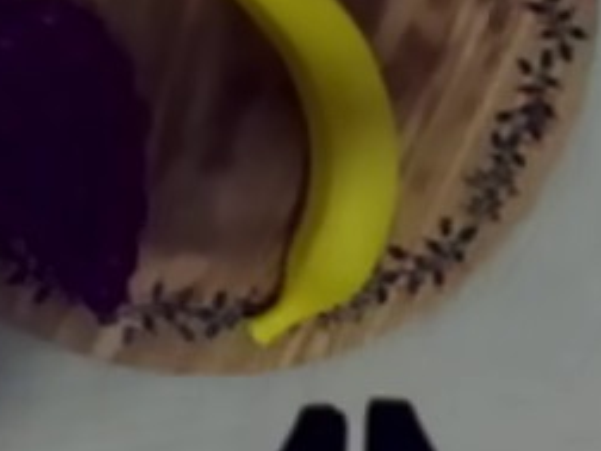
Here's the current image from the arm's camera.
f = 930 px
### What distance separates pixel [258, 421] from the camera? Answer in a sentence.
In camera coordinates, pixel [258, 421] has a depth of 14.8 inches.

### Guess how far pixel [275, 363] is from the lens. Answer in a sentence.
The image puts pixel [275, 363] at a depth of 14.2 inches.

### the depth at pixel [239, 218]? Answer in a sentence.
Pixel [239, 218] appears at a camera distance of 13.9 inches.

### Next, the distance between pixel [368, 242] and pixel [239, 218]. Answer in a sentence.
Measured in 3D, the distance from pixel [368, 242] to pixel [239, 218] is 2.1 inches.

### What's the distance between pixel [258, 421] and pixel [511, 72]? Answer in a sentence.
The 3D distance between pixel [258, 421] and pixel [511, 72] comes to 6.9 inches.

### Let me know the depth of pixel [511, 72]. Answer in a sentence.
The depth of pixel [511, 72] is 14.3 inches.

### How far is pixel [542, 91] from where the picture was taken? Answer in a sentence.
In this image, the depth of pixel [542, 91] is roughly 14.4 inches.

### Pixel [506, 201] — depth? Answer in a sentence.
Relative to the camera, pixel [506, 201] sits at a depth of 14.6 inches.

